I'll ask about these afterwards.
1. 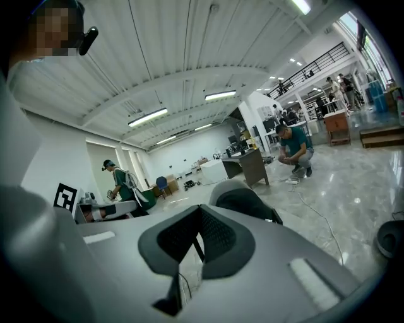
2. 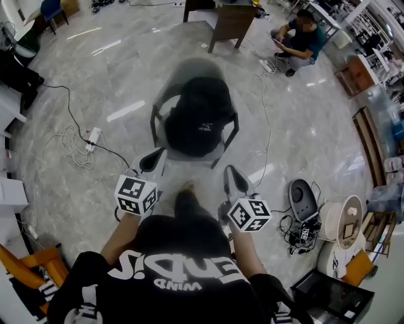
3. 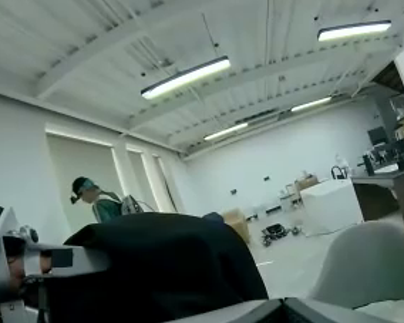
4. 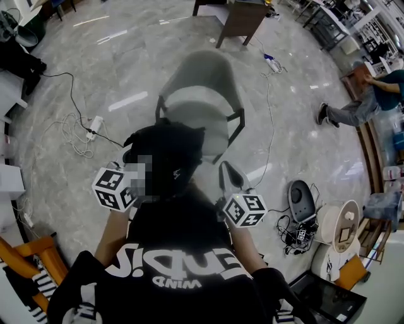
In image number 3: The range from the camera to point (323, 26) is 2.65 meters.
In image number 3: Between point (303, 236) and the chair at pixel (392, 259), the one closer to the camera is the chair at pixel (392, 259).
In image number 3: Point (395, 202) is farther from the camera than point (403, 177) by 0.52 meters.
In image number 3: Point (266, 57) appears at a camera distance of 3.32 meters.
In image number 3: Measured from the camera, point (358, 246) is 0.51 meters away.
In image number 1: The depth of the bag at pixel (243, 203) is 0.48 meters.
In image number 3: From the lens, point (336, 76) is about 4.32 meters away.
